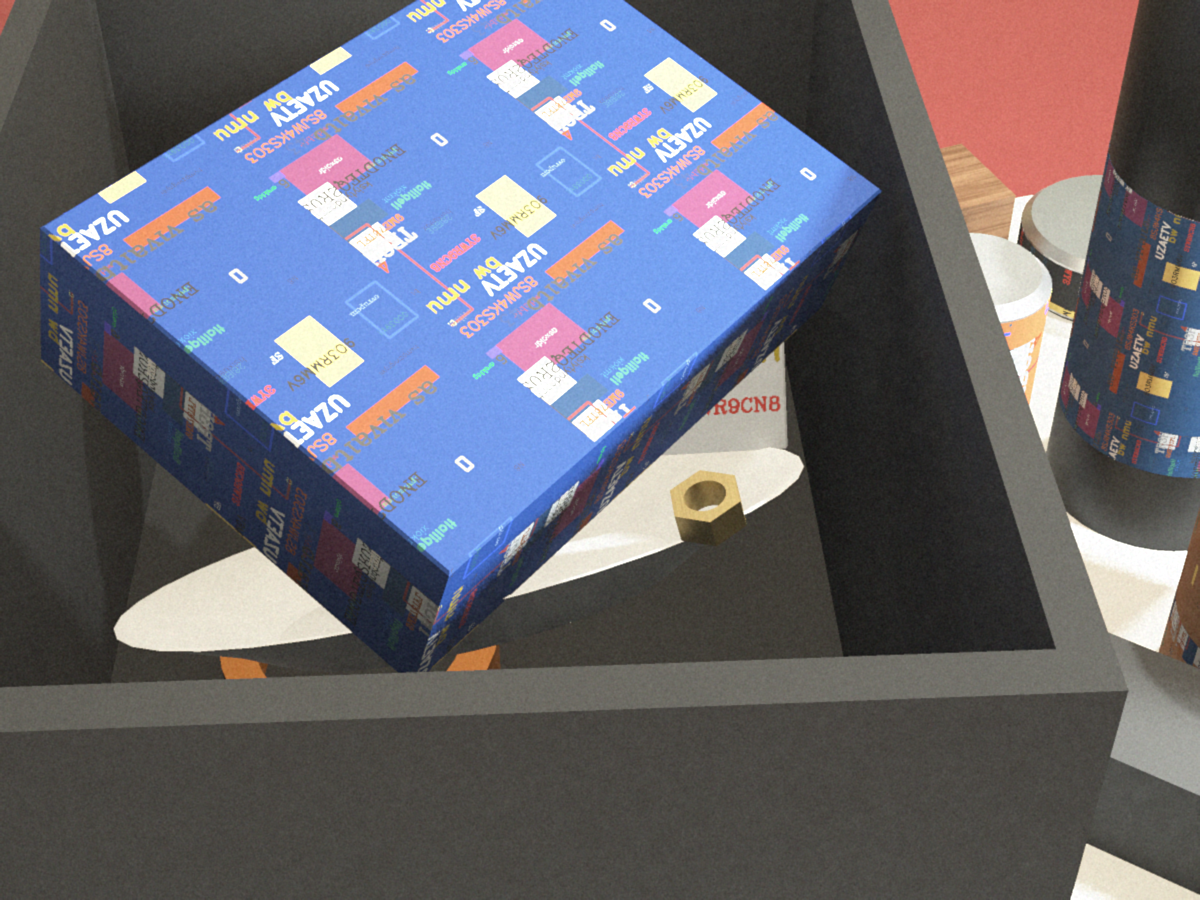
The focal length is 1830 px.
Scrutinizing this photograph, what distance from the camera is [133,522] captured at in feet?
2.394

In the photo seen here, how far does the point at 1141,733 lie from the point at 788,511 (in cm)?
19.1

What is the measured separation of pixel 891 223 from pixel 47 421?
11.16 inches

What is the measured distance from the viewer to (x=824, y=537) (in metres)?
0.729

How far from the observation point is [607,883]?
42.7cm

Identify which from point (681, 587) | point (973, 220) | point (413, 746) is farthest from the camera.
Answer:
point (973, 220)

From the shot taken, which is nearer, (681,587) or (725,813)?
(725,813)

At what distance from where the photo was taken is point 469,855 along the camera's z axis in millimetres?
418

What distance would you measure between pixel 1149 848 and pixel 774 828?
24.9 centimetres

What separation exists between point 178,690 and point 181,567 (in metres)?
0.346

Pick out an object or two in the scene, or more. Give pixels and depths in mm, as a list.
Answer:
- nut (705, 495): 530 mm

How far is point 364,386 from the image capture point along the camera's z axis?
1.527 feet

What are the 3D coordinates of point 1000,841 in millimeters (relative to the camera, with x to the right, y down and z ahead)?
(93, 91, 424)

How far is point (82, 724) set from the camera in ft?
1.263

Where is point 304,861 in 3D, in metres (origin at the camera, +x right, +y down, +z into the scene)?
(-0.067, 0.094, 0.417)

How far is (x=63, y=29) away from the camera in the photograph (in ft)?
2.118

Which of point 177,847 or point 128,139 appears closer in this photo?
point 177,847

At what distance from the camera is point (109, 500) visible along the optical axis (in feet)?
2.267
